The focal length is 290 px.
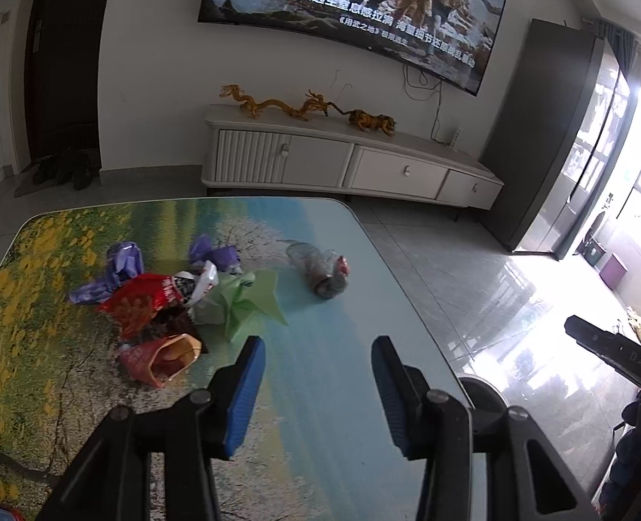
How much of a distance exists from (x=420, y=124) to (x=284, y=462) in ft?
5.730

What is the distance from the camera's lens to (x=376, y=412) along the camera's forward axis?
0.744 feet

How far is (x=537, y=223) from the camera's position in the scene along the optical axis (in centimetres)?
148.5

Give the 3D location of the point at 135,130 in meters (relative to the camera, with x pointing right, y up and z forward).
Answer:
(-0.885, 0.632, 1.041)

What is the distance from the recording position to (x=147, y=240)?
316 millimetres

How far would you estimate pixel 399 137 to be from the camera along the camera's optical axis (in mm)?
1379

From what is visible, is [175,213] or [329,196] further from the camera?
[329,196]

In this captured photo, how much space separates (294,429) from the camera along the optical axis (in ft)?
0.657

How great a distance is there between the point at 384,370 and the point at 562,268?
109.90 inches

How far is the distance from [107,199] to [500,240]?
7.830ft

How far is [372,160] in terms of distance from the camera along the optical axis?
1254 mm

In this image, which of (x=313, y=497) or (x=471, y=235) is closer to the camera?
(x=313, y=497)

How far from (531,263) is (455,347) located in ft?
4.419

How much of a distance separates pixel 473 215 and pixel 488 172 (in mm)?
430

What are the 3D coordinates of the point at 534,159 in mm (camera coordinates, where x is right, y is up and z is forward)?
(1387, 668, 1372)

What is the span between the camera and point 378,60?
115.4 cm

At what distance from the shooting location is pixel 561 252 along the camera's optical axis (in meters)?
1.916

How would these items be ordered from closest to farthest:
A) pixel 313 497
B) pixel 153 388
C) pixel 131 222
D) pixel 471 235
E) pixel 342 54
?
pixel 313 497 < pixel 153 388 < pixel 131 222 < pixel 342 54 < pixel 471 235

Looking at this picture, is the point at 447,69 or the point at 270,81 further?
the point at 447,69

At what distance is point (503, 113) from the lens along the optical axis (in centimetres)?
152.8

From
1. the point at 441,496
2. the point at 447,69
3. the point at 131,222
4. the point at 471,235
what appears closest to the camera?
the point at 441,496

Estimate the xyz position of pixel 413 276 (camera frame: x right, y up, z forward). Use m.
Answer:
(0.398, -0.066, 1.169)

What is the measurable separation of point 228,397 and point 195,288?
154mm
